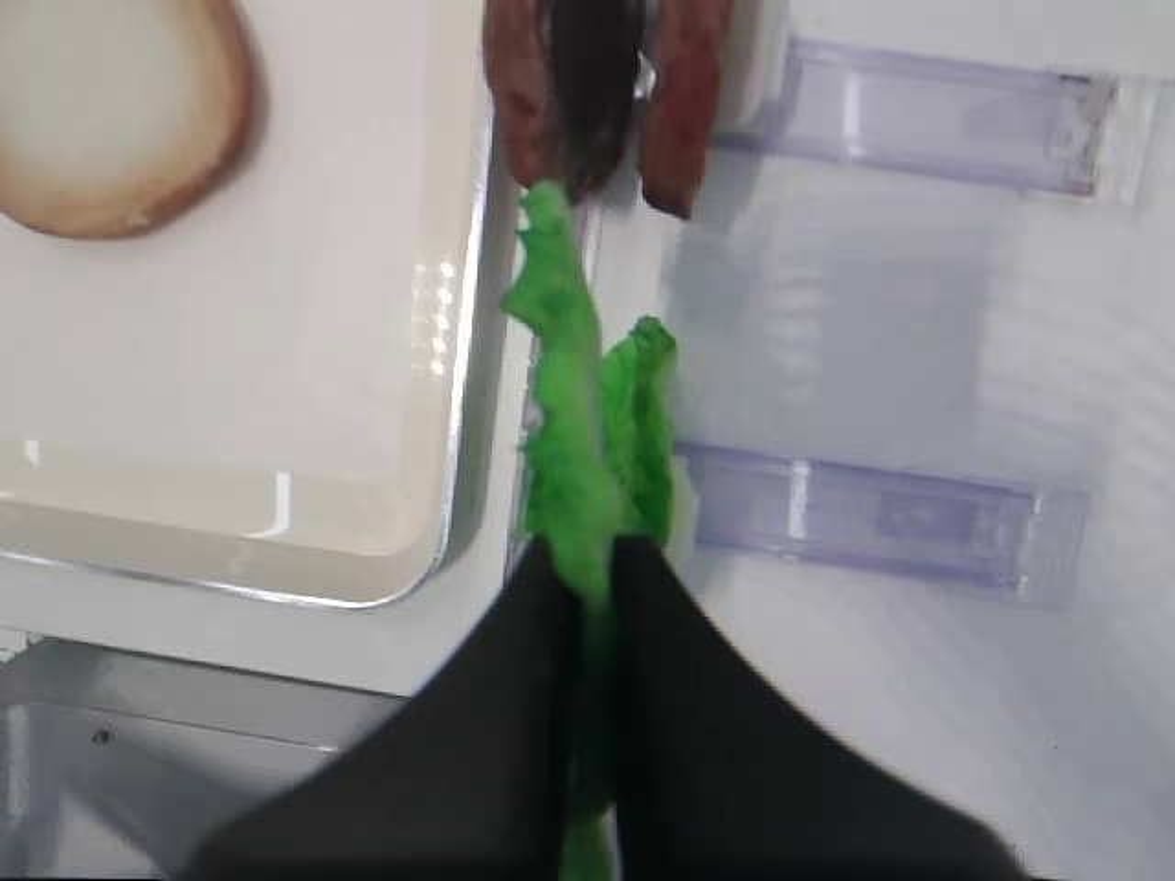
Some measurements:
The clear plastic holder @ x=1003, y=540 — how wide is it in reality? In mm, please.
My estimate is 33 mm.
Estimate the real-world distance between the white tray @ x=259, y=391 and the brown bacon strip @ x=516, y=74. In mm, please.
~156 mm
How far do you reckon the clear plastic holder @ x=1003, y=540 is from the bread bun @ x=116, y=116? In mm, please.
Around 304 mm, point to point.
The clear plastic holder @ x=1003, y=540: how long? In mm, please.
122 mm end to end.
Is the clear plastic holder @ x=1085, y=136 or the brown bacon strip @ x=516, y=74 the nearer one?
The brown bacon strip is closest.
